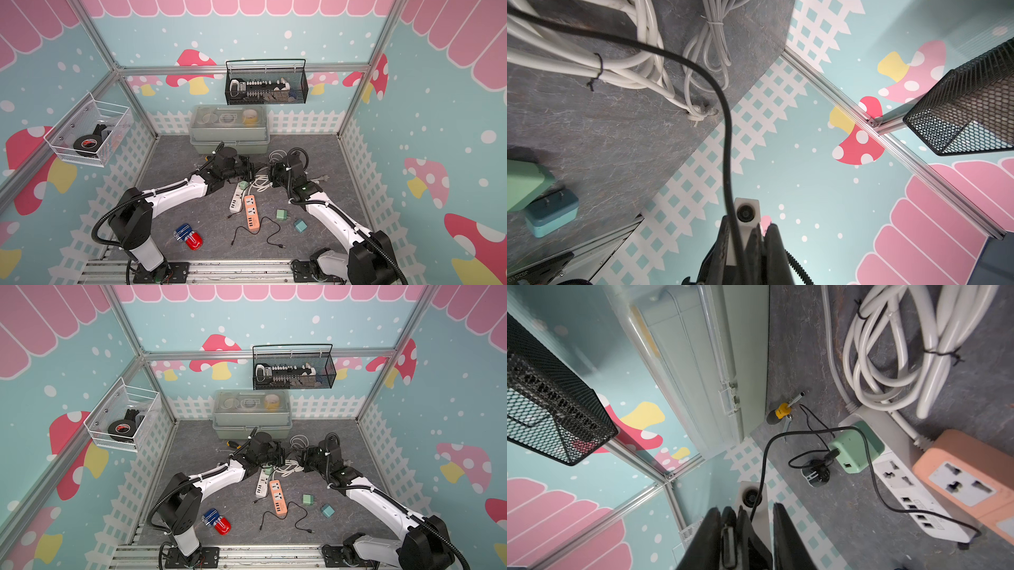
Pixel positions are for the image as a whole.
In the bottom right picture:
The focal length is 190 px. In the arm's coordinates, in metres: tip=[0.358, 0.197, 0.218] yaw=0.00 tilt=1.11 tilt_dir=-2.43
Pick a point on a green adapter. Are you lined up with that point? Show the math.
Green adapter: at (857, 447)
Going straight down, the gripper lands at: (932, 376)
Error right in the picture ≈ 0.010 m (measured in the arm's xy plane; from this camera angle, the point appears left of the landing spot)
Error up in the picture ≈ -0.097 m
Picture right, in the arm's axes = (cos(yaw), sin(yaw)) = (cos(0.00), sin(0.00)) = (1.000, 0.000)
Picture up, in the arm's axes = (-sin(yaw), cos(yaw)) = (0.000, 1.000)
Move = error right * picture right + error up * picture up = 0.010 * (1.000, 0.000) + (-0.097) * (0.000, 1.000) = (0.010, -0.097) m
Goal = tip + move = (0.358, 0.197) + (0.010, -0.097) = (0.368, 0.100) m
Length of the move = sqrt(0.010^2 + (-0.097)^2) = 0.098 m
Lined up (within 0.02 m)? 0.098 >= 0.02, so no
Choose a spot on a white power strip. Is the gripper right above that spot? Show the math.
White power strip: at (912, 494)
Going straight down, the gripper lands at: (932, 376)
Error right in the picture ≈ 0.083 m (measured in the arm's xy plane; from this camera angle, the point appears left of the landing spot)
Error up in the picture ≈ -0.126 m
Picture right, in the arm's axes = (cos(yaw), sin(yaw)) = (cos(0.00), sin(0.00)) = (1.000, 0.000)
Picture up, in the arm's axes = (-sin(yaw), cos(yaw)) = (0.000, 1.000)
Move = error right * picture right + error up * picture up = 0.083 * (1.000, 0.000) + (-0.126) * (0.000, 1.000) = (0.083, -0.126) m
Goal = tip + move = (0.358, 0.197) + (0.083, -0.126) = (0.441, 0.071) m
Length of the move = sqrt(0.083^2 + (-0.126)^2) = 0.151 m
Lined up (within 0.02 m)? 0.151 >= 0.02, so no
